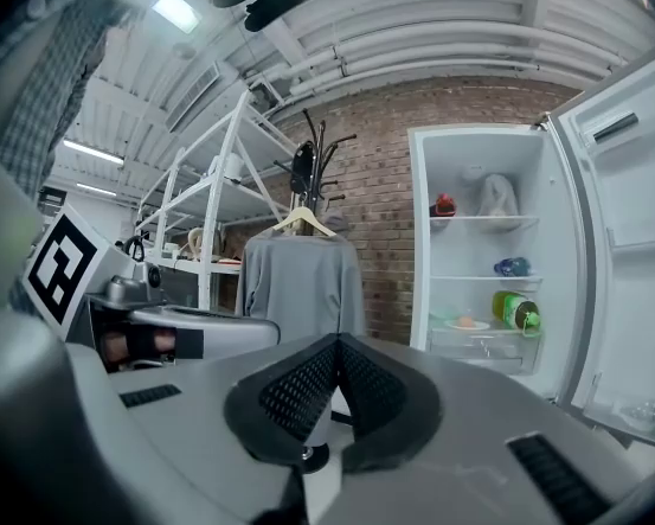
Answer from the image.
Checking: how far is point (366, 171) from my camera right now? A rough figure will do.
The camera is 1058 mm from point (366, 171).

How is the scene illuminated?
The scene is illuminated by bright artificial lights mounted on the ceiling.

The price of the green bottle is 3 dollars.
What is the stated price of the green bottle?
3 dollars

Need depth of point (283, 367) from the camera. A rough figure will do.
Around 67 mm.

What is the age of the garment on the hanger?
The photo cannot tell.

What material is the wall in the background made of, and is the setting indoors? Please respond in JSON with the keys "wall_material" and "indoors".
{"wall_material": "brick", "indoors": true}

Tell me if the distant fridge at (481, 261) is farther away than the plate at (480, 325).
Yes

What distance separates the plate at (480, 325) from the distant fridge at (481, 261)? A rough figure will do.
My estimate is 341 mm.

